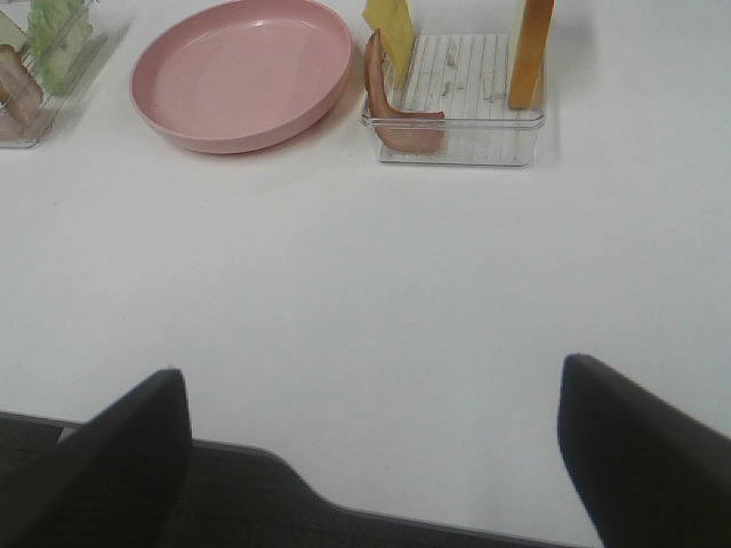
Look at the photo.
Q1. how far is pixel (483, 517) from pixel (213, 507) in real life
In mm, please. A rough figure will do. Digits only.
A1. 149

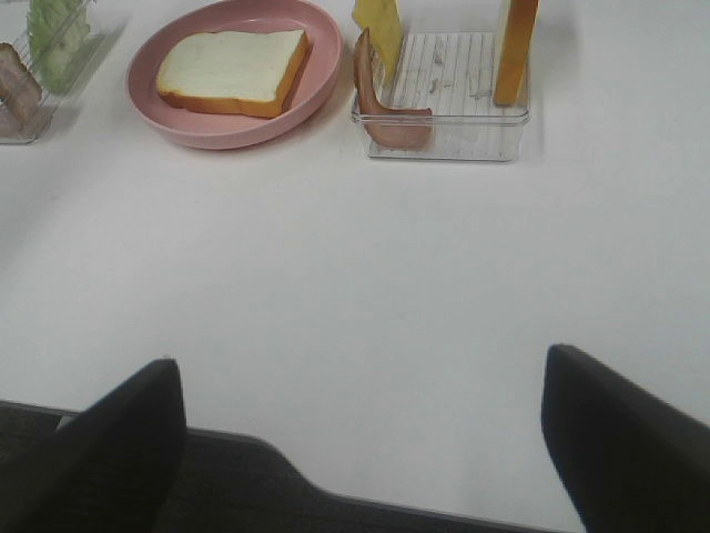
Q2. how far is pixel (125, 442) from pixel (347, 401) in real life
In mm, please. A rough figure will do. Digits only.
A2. 260

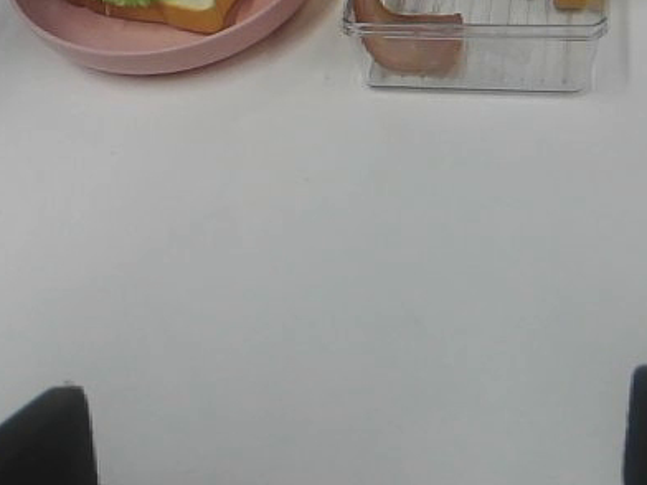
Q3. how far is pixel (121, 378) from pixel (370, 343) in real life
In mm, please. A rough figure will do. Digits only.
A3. 114

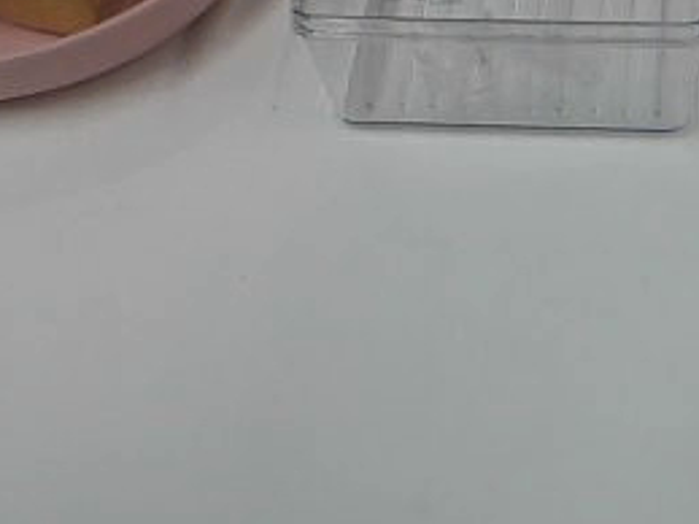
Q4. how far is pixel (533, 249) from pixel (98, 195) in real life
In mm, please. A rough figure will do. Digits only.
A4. 145

